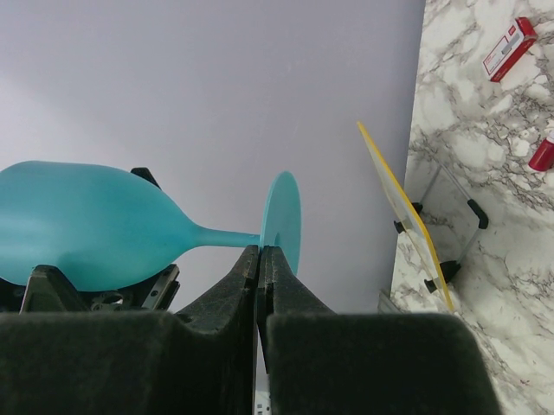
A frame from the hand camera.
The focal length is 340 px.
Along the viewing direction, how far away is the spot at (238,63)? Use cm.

Looks like 67.8 centimeters.

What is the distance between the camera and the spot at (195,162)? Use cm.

70.9 centimeters.

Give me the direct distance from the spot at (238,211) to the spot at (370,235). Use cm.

Estimated: 30.6 centimeters.

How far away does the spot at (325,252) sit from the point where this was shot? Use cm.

78.3 centimeters from the camera.

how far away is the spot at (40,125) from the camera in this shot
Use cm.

Depth: 65.9 centimeters.

